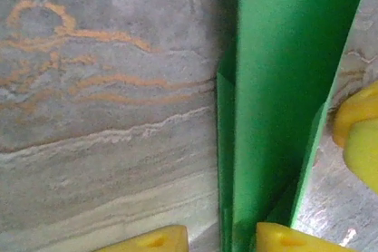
Prompt: Teleop check: in the wrist view, should I jog up or down to line up with the plane at (301, 27), and how far?
Response: 5.0 centimeters up

Prompt: How far does the plane at (301, 27) lie from the point of view of this shot?
Response: ~9.6 centimeters

Prompt: How big is the sideways gap from the hand to the plane at (301, 27), and which way?
Response: 2.2 centimeters right

